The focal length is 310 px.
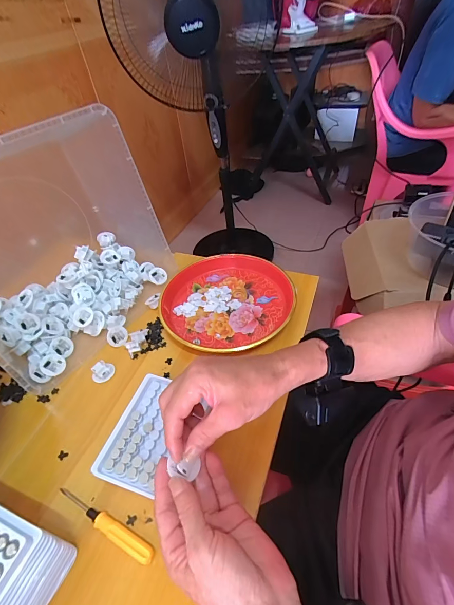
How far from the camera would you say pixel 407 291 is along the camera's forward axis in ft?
1.944

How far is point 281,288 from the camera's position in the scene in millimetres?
539

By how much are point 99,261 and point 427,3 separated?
1.349 metres

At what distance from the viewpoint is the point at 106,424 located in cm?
40.8

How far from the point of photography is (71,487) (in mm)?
358

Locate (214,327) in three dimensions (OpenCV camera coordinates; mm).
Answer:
(-20, 41, 498)

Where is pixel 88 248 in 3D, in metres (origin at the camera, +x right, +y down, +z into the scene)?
(-0.241, -0.094, 0.544)

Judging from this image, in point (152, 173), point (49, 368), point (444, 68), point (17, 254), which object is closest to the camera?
point (49, 368)

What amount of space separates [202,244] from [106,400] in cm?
104.9

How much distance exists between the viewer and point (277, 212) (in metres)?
1.559

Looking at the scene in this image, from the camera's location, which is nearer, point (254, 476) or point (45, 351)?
point (254, 476)

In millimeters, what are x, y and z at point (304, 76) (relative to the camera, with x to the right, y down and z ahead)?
(355, -1036, 1434)

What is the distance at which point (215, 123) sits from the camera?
912 millimetres

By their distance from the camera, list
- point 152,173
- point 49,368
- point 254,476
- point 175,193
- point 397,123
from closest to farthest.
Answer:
point 254,476 → point 49,368 → point 397,123 → point 152,173 → point 175,193

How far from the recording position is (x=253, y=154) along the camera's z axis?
68.05 inches

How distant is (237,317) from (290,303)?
93 mm

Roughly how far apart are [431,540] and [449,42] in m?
1.024

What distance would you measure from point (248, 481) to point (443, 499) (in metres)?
0.182

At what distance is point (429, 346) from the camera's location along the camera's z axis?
1.180 ft

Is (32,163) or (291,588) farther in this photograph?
(32,163)

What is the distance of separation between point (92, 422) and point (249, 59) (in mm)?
1411

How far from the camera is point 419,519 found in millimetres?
278

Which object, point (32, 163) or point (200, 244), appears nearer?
point (32, 163)
